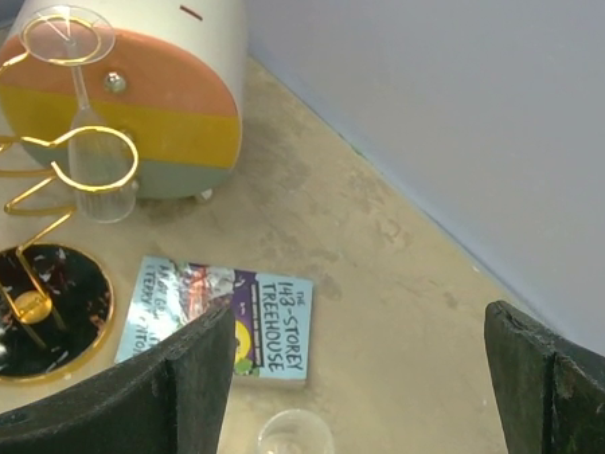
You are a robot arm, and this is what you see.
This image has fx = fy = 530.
The depth of the spot at (x=574, y=58) is 0.508 meters.
The spot at (x=422, y=297) lies at roughly 0.680 meters from the camera.
From the lens, the spot at (x=238, y=332) is about 0.591 meters away.
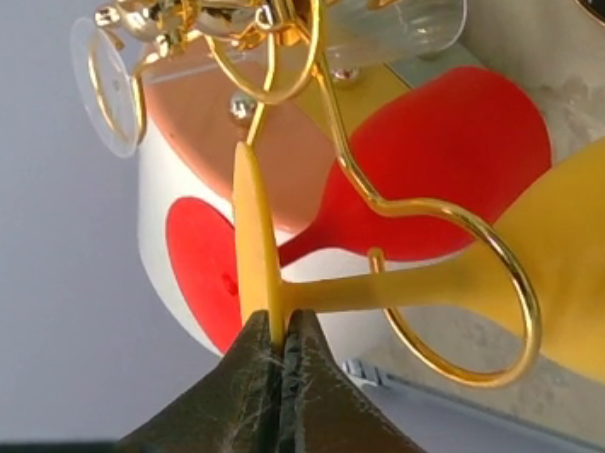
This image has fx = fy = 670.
The depth of the spot at (x=46, y=126) is 0.636 meters.
The spot at (x=380, y=189) lies at roughly 0.285 meters from the camera.
From the lens, the spot at (x=29, y=409) is about 0.643 meters away.
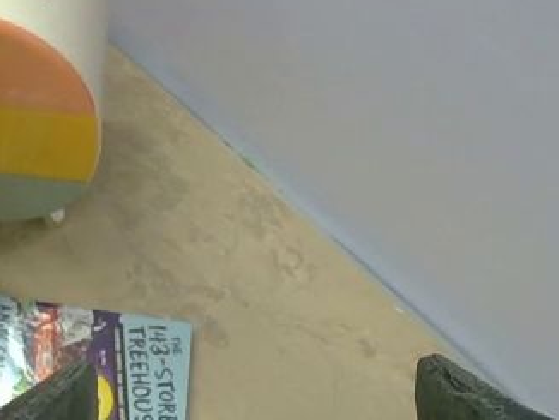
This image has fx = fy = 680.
The depth of the spot at (x=324, y=150) is 0.750 meters.
The spot at (x=316, y=227) lies at roughly 0.784 meters from the camera.
From the lens, the spot at (x=480, y=96) is about 0.606 meters away.
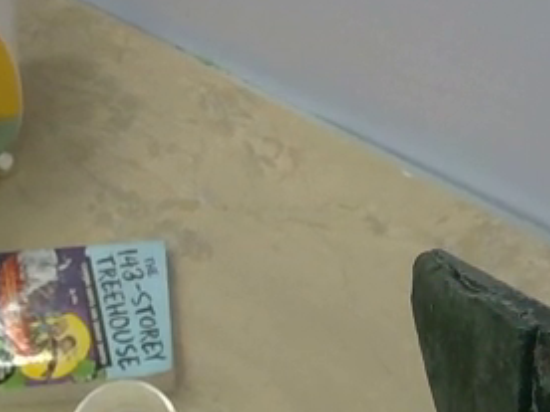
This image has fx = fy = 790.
The depth of the spot at (x=92, y=30) is 0.851 meters.
The spot at (x=293, y=70) lies at roughly 0.787 meters from the camera.
From the lens, the spot at (x=507, y=82) is about 0.662 meters away.
